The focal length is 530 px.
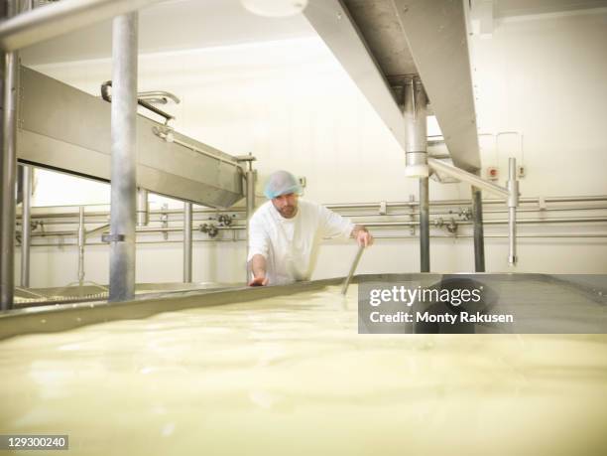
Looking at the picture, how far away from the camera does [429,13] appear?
1123 millimetres

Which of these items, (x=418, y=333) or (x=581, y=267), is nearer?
(x=418, y=333)

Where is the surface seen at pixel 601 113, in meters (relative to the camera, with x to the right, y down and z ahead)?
(2.16, -0.83, 3.83)

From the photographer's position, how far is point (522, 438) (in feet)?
1.64

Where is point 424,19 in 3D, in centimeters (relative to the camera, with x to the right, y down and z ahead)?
(26, -45, 115)

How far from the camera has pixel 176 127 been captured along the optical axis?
15.0 ft

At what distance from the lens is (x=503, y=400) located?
620 mm

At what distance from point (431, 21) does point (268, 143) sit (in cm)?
329

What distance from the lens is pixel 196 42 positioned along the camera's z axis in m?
4.49

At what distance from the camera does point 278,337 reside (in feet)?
3.70

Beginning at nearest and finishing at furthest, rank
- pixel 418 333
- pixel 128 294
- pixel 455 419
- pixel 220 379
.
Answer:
pixel 455 419 < pixel 220 379 < pixel 418 333 < pixel 128 294

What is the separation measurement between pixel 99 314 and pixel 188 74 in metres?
3.69

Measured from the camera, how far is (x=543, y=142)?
12.8ft

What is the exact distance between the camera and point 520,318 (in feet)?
4.08

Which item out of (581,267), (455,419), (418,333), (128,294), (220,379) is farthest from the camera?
(581,267)

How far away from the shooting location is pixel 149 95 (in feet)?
9.55

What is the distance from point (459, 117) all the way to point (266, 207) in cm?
123

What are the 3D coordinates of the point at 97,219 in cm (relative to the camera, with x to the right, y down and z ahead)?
(-181, -8, 464)

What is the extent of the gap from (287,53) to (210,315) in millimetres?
3362

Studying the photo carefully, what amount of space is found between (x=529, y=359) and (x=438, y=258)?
10.7 ft

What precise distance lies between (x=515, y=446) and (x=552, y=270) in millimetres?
3744

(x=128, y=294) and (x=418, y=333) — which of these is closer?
(x=418, y=333)

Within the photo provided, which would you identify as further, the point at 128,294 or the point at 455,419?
the point at 128,294
